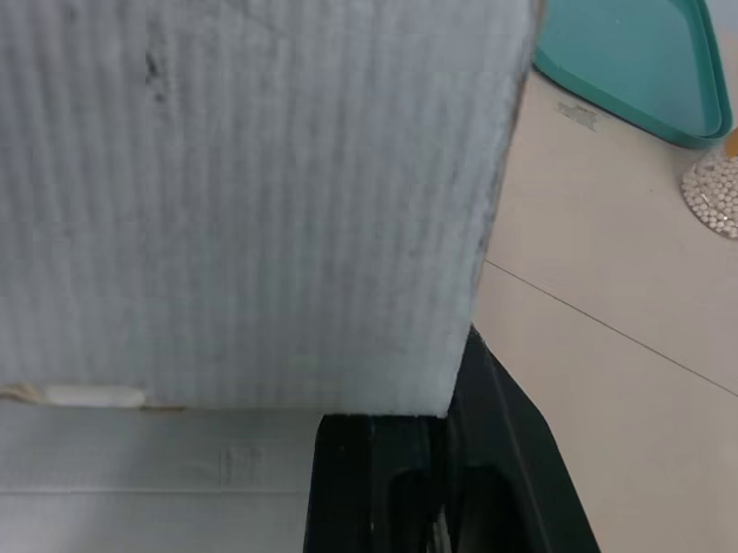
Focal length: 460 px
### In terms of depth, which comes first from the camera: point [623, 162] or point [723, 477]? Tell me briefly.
Closer: point [723, 477]

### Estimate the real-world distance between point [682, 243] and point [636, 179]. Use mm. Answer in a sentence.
It's about 46 mm.

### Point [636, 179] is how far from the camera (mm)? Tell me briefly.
266 mm, roughly.

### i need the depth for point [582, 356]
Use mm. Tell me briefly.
193 mm.

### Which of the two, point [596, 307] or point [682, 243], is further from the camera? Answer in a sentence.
Point [682, 243] is the more distant one.

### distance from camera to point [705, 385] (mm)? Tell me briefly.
Roughly 202 mm.

